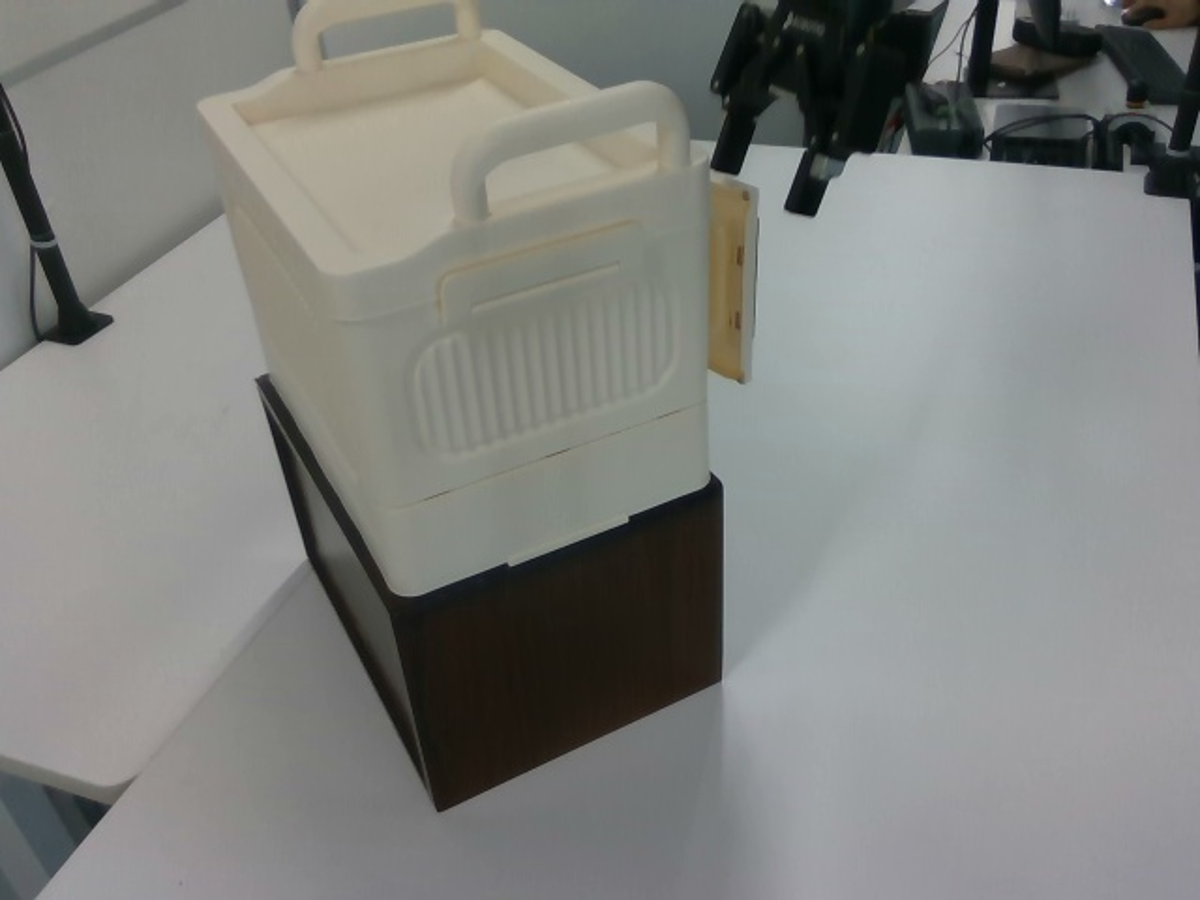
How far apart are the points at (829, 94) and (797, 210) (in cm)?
7.2
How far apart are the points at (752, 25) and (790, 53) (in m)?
0.07
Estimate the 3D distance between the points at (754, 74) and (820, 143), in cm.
8.2
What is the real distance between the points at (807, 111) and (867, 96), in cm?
4.0
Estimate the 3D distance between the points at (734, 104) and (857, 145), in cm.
11.6
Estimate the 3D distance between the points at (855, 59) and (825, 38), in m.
0.04
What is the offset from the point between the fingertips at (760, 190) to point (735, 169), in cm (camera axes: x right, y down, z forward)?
-1.2, -2.2, 3.5
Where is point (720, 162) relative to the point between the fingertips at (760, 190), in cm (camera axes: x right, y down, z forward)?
-2.3, -2.5, 2.7
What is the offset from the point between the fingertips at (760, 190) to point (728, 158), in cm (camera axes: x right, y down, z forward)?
-1.7, -2.8, 2.9
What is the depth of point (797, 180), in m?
0.69
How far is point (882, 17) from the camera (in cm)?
67.6
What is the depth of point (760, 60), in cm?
71.8
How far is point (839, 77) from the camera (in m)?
0.69
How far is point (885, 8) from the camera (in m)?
0.67
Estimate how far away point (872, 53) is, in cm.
64.4
